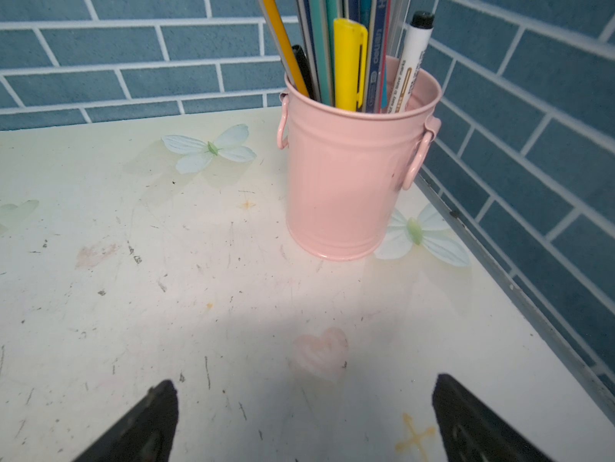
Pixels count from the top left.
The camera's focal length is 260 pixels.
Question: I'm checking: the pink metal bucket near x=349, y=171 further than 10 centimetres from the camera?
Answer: Yes.

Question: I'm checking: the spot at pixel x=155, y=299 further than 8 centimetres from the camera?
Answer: Yes.

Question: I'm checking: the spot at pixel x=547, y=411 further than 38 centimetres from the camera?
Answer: No.

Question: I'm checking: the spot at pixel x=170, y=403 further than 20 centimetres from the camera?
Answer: No.

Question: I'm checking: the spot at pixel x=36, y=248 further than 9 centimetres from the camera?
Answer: Yes.

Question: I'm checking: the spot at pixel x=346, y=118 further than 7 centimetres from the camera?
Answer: Yes.

